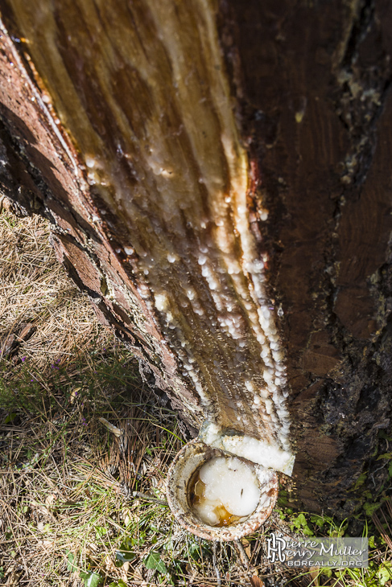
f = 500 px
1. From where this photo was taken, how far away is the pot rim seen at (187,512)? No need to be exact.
25in
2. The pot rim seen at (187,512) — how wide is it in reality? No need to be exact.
5in
